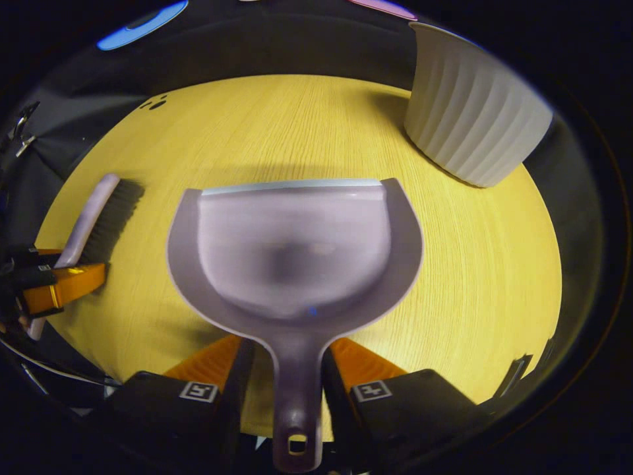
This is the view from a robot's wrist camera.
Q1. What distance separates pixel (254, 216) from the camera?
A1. 15.9 cm

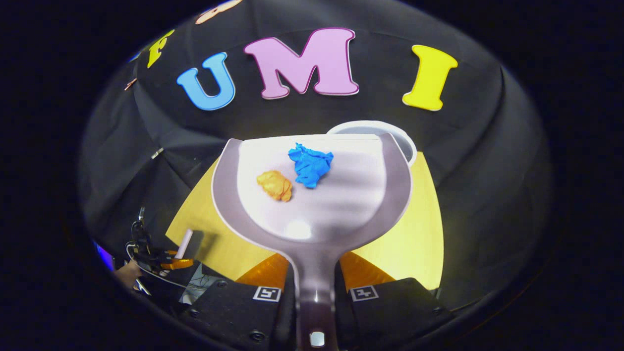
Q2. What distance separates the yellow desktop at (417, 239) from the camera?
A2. 20.8 cm

